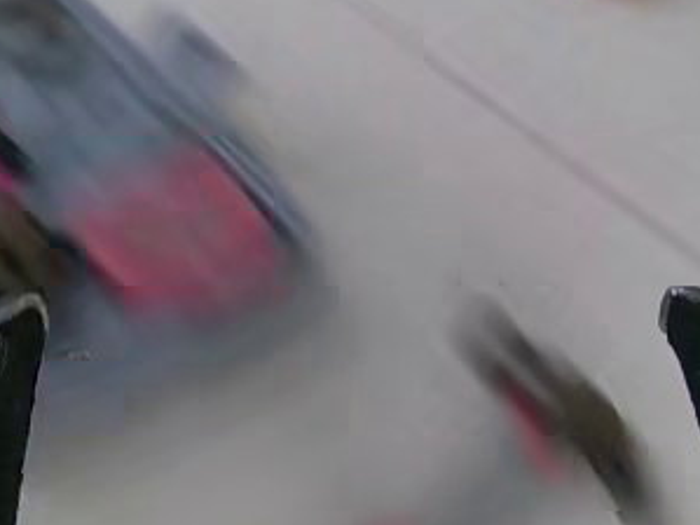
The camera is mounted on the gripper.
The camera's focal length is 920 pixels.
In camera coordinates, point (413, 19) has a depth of 15.6 in.
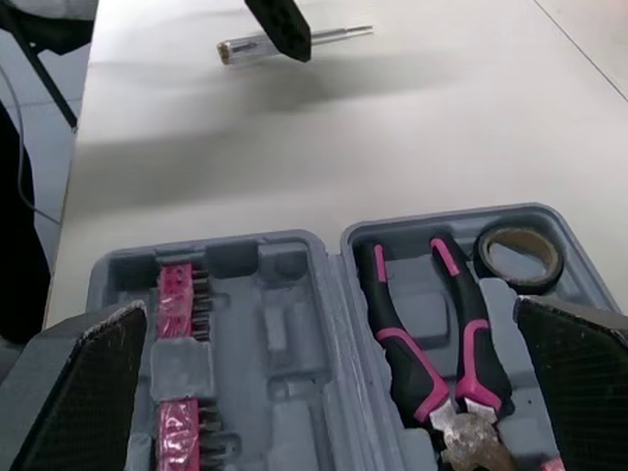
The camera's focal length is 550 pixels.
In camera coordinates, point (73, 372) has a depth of 2.6 in.
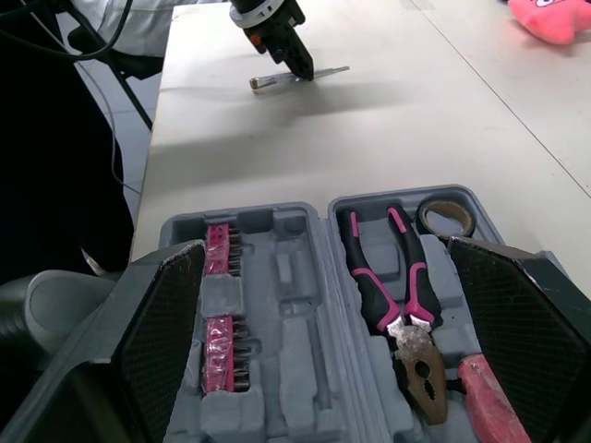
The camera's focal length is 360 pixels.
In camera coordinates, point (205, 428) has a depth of 7.5 in.
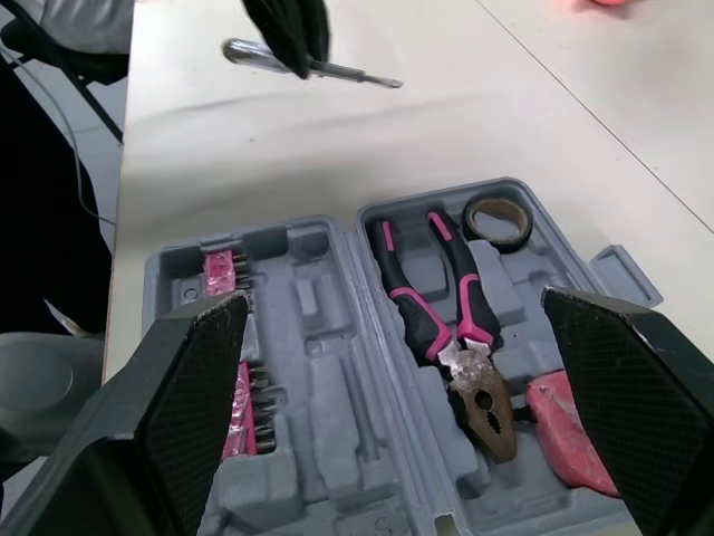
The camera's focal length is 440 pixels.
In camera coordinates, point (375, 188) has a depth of 12.6 in.
